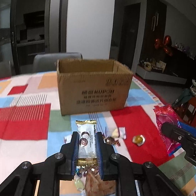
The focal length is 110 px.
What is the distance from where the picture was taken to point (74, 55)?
2.428ft

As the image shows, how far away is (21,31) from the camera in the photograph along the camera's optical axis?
2486 mm

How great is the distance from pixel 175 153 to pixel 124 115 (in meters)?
0.237

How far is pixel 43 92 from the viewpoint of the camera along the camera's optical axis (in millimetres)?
459

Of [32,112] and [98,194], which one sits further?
[32,112]

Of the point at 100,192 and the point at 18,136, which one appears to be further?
the point at 18,136

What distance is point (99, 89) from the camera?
329mm

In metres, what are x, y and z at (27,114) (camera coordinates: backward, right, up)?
(-0.333, -0.247, -0.054)

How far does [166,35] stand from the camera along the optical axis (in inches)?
84.17

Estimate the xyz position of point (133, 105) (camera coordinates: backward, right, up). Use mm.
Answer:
(-454, 151, -30)

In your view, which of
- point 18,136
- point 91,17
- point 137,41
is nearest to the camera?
point 18,136

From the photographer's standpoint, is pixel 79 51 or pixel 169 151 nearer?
pixel 169 151

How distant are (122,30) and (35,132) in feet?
11.973

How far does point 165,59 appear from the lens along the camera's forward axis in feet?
7.941

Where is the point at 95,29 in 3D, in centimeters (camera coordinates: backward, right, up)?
(-122.1, -1.6, 88.6)

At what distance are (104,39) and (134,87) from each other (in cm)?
103.2

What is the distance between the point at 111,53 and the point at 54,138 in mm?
3606

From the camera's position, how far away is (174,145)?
0.122 m

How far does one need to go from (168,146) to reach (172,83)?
11.364 feet

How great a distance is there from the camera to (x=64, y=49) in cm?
127.8

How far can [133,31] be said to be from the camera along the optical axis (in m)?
2.484

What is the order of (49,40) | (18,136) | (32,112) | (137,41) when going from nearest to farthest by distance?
(18,136), (32,112), (49,40), (137,41)

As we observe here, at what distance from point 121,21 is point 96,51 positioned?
2495 millimetres
